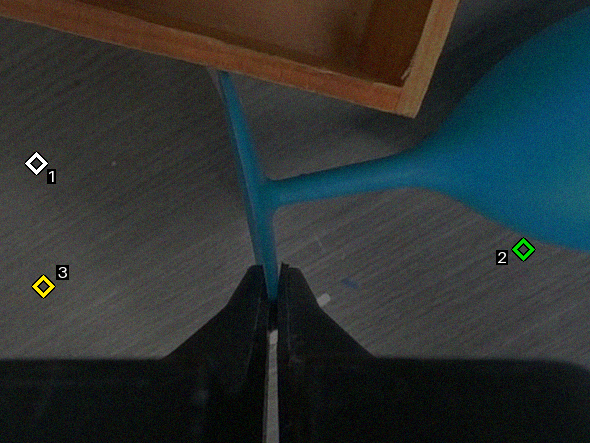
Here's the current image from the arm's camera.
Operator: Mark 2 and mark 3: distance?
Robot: 19.3 cm or so.
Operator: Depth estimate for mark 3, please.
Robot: Roughly 18.1 cm from the viewpoint.
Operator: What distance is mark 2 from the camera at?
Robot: The depth is 21.3 cm.
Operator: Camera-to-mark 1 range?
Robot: Estimated at 16.3 cm.
